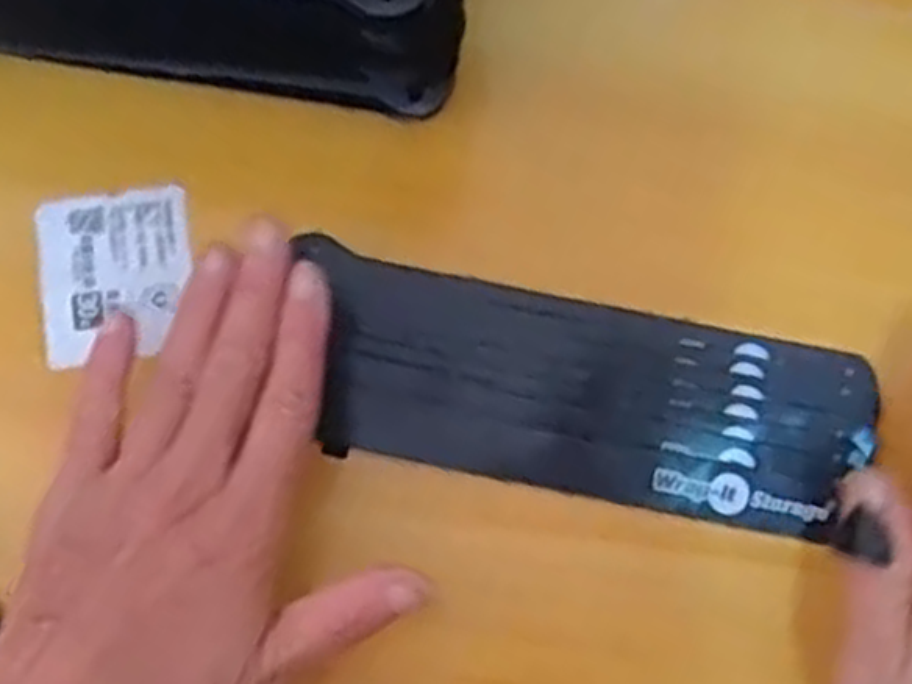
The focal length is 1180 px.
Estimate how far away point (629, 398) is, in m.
0.38
